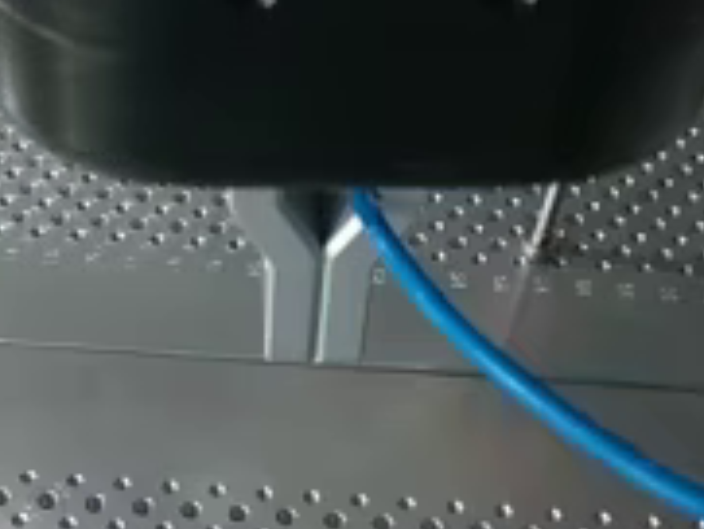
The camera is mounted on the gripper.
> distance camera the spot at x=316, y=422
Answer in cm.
52.0 cm.
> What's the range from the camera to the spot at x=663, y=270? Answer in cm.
59.9 cm.
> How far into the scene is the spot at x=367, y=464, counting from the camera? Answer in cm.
50.8 cm.
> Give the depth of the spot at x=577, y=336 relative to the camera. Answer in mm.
567 mm.
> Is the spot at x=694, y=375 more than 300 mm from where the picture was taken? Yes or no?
Yes.
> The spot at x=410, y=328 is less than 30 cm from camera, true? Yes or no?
No.
